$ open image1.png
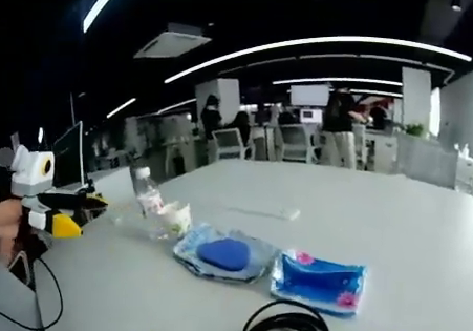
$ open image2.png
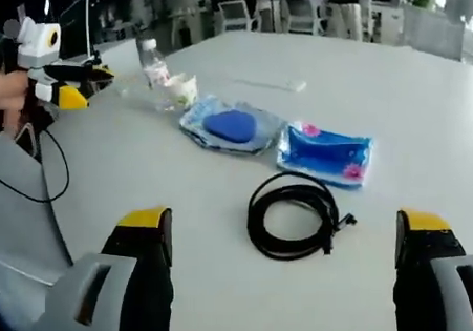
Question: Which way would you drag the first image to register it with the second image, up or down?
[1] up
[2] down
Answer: [1]

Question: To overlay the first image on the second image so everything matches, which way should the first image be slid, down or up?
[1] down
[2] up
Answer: [2]

